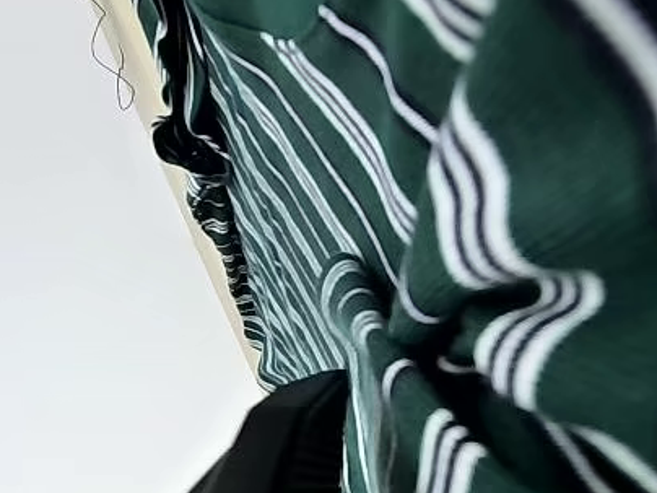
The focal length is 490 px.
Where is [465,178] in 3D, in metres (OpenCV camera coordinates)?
(0.019, -0.009, 0.067)

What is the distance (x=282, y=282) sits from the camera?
9.74 inches

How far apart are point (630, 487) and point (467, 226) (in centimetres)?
4.2

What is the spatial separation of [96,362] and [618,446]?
73.9 centimetres

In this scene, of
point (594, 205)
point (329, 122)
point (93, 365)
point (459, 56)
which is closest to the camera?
point (594, 205)

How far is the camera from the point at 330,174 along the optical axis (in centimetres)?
12.9

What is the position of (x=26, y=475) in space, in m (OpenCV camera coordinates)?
(-0.382, 0.293, 0.641)

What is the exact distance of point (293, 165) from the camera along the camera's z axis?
15.6cm

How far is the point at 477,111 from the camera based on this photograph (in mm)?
64

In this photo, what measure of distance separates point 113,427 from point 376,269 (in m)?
0.667

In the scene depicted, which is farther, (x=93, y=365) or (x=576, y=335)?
(x=93, y=365)

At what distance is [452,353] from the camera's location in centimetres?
7.3

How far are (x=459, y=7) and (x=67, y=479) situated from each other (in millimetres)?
747

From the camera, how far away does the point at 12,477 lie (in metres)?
0.641

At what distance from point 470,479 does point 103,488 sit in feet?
2.338

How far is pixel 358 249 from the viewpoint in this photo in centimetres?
12.6

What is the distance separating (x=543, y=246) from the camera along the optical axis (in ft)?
0.194

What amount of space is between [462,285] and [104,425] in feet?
2.341

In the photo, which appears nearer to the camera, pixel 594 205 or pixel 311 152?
pixel 594 205

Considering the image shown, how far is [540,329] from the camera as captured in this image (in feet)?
0.204

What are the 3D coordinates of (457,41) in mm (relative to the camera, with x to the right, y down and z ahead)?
(19, -29, 75)

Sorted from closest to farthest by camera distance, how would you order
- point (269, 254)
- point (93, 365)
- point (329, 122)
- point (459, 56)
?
point (459, 56)
point (329, 122)
point (269, 254)
point (93, 365)

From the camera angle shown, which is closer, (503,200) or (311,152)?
(503,200)
